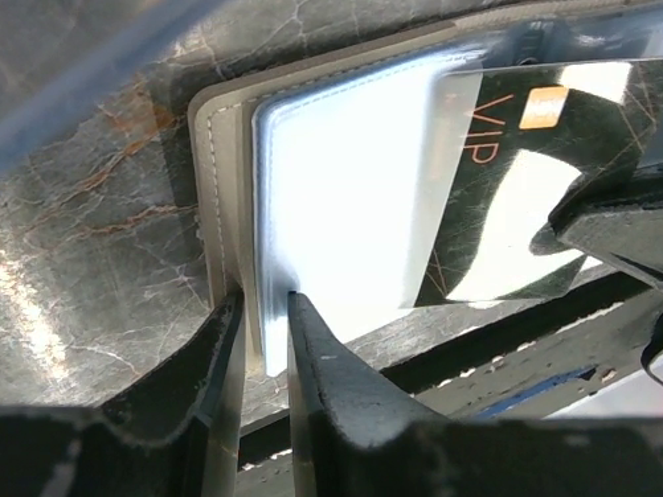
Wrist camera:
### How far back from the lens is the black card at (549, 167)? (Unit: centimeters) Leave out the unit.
14.9

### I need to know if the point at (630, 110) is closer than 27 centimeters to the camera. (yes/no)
yes

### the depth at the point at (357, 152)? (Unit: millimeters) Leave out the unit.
127

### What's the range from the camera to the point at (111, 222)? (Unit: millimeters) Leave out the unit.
114

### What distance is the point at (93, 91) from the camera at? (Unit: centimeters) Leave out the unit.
9.3

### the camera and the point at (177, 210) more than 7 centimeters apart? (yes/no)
yes

